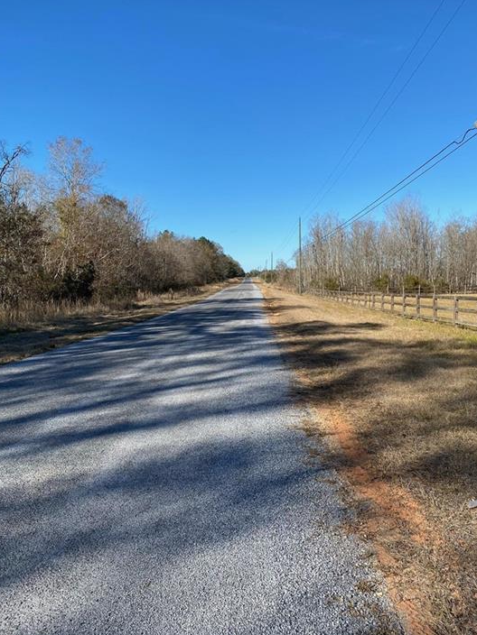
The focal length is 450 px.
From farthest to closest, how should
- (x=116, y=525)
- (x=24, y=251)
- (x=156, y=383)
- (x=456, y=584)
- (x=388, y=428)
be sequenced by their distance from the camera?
1. (x=24, y=251)
2. (x=156, y=383)
3. (x=388, y=428)
4. (x=116, y=525)
5. (x=456, y=584)

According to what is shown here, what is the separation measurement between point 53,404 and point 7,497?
284 centimetres

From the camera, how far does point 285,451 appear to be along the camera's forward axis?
446cm

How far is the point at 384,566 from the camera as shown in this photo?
2.62m

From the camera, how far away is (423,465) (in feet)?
12.9

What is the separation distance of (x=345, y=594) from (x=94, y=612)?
1291 millimetres

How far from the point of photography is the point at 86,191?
3137 cm

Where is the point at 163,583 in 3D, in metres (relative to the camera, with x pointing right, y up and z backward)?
(-0.41, -1.45, -2.48)

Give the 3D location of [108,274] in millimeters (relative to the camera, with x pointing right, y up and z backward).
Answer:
(-8871, 2943, -30600)

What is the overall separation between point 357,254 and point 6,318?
62384 millimetres

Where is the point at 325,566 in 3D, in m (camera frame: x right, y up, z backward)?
(0.50, -1.44, -2.61)

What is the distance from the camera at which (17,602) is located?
2386 millimetres

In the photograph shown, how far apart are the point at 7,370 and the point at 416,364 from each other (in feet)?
26.2

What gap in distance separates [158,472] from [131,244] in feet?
116

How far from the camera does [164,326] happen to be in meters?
17.1

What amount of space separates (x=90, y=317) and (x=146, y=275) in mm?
22545

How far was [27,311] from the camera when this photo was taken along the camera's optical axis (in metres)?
19.0

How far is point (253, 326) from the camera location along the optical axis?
17.1 m

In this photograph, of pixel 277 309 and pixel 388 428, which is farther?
pixel 277 309

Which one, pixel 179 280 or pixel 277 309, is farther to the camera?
pixel 179 280

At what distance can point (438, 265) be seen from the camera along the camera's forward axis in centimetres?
7141

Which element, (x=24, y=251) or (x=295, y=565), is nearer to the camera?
(x=295, y=565)

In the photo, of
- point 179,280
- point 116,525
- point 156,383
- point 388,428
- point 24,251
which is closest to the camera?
point 116,525
